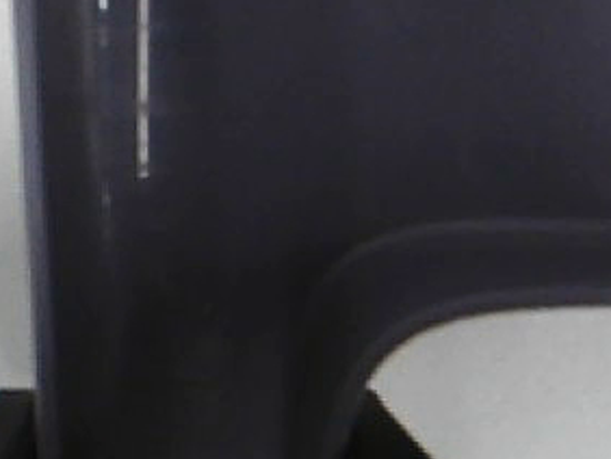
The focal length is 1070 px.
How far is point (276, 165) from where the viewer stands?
0.446 ft

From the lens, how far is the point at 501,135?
138 mm

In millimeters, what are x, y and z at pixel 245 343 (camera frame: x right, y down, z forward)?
(-8, 15, 141)

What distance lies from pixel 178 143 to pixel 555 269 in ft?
0.170

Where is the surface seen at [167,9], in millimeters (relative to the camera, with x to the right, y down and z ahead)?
(-17, -27, 129)

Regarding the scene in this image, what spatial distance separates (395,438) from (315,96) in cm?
4.7

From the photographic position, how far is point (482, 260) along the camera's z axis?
14.3 cm

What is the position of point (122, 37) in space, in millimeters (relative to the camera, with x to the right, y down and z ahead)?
(-23, -24, 130)

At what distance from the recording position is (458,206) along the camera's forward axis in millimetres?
141

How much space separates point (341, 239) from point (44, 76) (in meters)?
0.044

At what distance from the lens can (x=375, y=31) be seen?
13.3 centimetres

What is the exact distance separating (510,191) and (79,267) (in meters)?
0.056

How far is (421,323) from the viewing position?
146 mm

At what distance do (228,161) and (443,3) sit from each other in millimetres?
33

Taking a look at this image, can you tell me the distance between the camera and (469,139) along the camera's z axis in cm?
13.8

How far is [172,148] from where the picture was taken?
13.3 centimetres

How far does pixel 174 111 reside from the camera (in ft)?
0.434

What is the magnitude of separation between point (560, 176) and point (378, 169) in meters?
0.023
